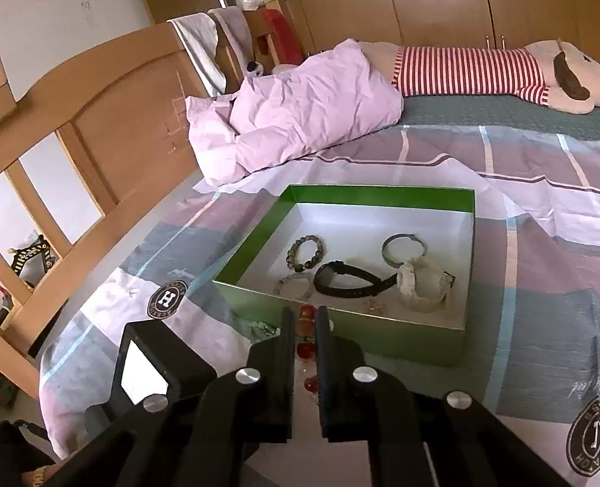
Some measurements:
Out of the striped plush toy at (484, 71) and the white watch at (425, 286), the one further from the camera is the striped plush toy.
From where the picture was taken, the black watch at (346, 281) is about 15 inches away.
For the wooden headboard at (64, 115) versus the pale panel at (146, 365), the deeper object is the wooden headboard.
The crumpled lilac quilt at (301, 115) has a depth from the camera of 26 inches.
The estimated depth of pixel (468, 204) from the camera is 13 inches.
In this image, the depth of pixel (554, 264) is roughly 11 inches.
